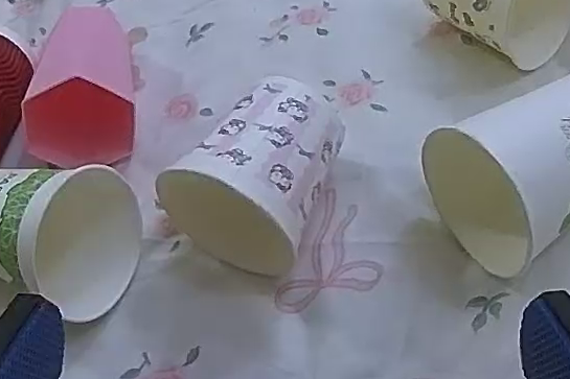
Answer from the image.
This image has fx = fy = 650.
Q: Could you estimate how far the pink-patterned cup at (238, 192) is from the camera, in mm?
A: About 253 mm
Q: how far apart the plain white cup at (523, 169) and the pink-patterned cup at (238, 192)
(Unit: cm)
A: About 11.0 cm
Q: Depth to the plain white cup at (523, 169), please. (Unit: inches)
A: About 8.9 in
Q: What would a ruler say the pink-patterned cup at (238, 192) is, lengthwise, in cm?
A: About 8.9 cm
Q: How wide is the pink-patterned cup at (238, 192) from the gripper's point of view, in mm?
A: About 53 mm
